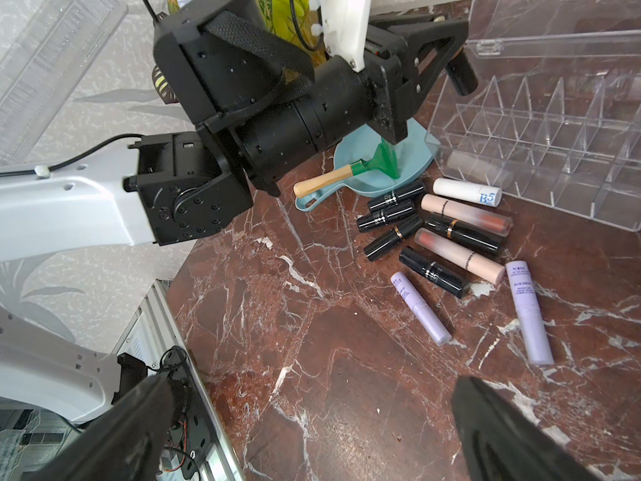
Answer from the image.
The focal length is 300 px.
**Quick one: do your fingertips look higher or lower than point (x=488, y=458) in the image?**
higher

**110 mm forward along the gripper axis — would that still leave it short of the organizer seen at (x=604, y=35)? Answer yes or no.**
yes

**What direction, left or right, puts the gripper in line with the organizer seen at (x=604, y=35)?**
right

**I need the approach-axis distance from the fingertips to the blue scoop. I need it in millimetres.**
~412 mm

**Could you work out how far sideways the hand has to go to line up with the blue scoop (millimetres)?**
76 mm right

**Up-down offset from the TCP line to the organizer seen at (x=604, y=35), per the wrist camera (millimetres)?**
102 mm up

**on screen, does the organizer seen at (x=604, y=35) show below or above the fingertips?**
above

